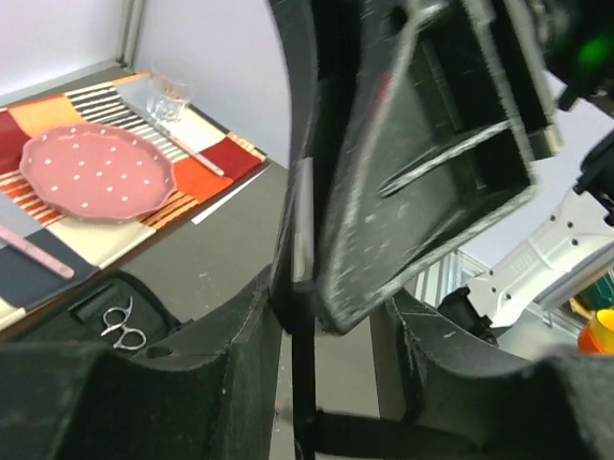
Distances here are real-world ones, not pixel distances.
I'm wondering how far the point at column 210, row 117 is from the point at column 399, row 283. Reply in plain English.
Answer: Around 85.5 centimeters, point to point.
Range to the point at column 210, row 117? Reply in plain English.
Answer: Roughly 89.2 centimeters from the viewpoint.
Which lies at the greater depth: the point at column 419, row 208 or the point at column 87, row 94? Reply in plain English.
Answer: Probably the point at column 87, row 94.
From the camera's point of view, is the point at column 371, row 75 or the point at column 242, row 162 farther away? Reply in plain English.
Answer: Probably the point at column 242, row 162.
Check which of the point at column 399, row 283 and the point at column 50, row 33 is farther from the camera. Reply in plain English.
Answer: The point at column 50, row 33 is further away.
